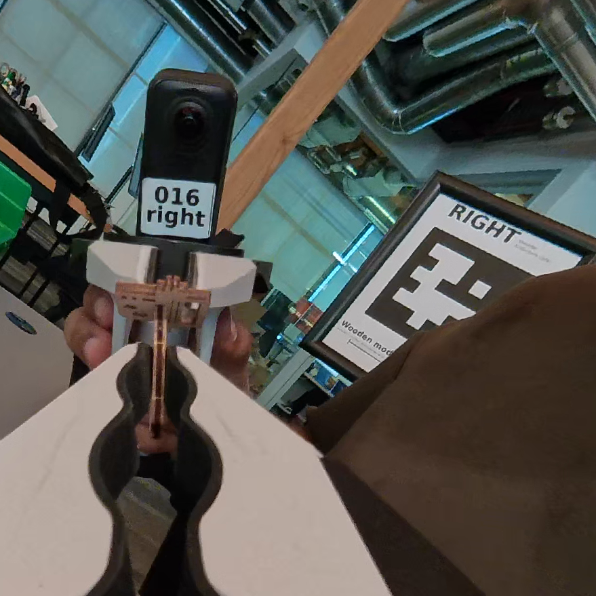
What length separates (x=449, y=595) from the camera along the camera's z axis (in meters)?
0.07

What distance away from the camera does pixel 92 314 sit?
253 millimetres

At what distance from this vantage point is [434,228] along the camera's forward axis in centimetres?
86.6

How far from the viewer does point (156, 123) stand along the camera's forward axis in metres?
0.28

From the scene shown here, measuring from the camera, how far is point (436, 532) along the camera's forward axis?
0.762 feet

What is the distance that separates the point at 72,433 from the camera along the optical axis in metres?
0.09
